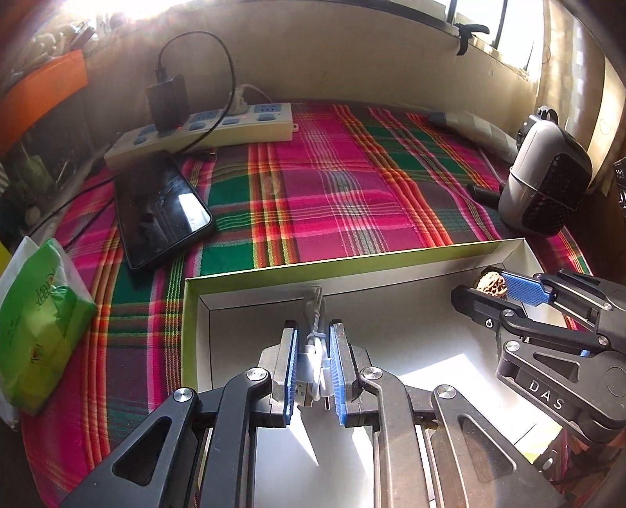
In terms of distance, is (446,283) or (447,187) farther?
(447,187)

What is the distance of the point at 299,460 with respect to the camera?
90 mm

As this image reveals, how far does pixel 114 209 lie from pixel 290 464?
0.856ft

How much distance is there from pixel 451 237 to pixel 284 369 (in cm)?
17.7

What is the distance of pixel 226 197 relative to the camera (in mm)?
188

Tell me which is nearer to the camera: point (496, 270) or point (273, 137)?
point (496, 270)

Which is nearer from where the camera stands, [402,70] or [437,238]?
[437,238]

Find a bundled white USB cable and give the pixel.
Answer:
[315,344]

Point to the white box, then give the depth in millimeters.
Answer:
(352, 262), 120 millimeters

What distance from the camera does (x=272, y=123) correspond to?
0.750 feet

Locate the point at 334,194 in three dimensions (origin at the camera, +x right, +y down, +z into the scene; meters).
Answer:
(0.019, -0.060, 0.197)

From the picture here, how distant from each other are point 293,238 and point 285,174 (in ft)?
0.254

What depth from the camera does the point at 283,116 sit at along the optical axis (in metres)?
0.238

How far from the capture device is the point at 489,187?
0.799 ft

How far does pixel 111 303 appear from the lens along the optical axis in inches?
5.01

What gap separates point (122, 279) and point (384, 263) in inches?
7.12

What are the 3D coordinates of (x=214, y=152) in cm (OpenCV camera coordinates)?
(-11.0, -12.6, 23.1)

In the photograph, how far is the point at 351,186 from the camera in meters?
0.204

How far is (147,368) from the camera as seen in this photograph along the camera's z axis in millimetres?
109
